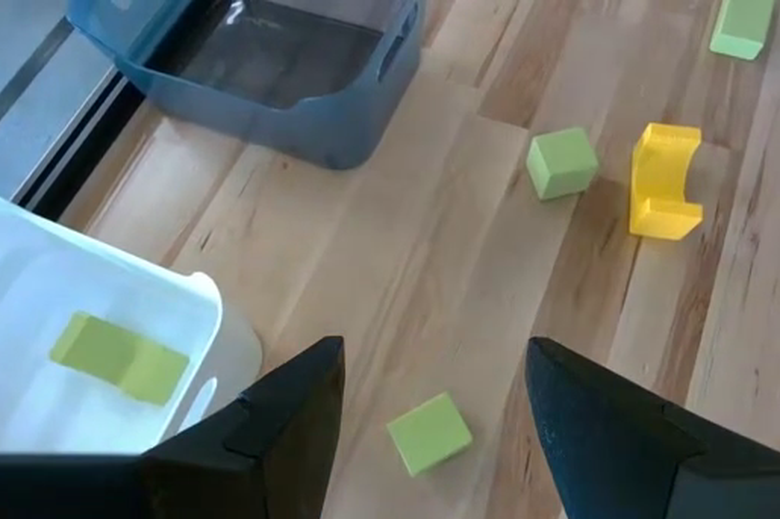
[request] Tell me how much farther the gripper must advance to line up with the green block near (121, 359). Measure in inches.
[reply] 5.8
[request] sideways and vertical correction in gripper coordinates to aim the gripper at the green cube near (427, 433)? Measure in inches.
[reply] right by 0.2, down by 4.2
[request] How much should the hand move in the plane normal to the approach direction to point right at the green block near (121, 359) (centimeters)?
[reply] left by 16.8, down by 8.3
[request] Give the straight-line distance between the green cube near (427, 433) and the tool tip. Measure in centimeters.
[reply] 15.5
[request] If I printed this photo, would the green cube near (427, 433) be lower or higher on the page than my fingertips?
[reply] lower
